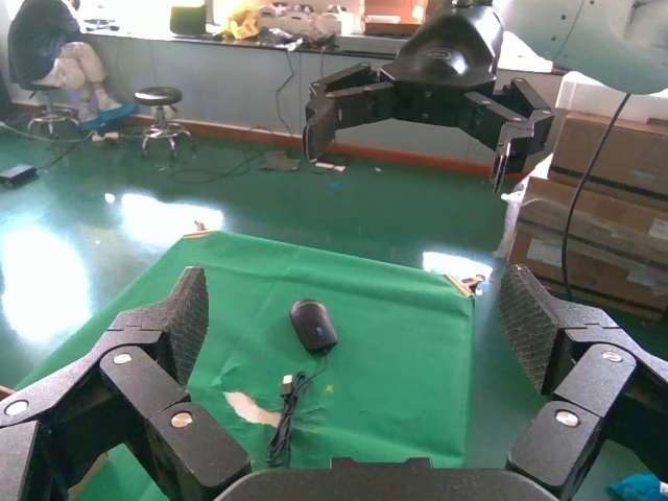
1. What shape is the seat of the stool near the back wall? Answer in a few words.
Round and flat
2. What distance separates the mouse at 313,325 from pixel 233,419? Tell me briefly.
Around 0.19 meters, point to point.
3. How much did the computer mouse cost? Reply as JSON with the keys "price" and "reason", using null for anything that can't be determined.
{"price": null, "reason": "The photo doesn't show what the mouse cost."}
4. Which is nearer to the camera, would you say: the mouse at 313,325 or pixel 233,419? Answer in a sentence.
It's pixel 233,419.
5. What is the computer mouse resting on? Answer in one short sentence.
It is resting on a green cloth spread out like a mat.
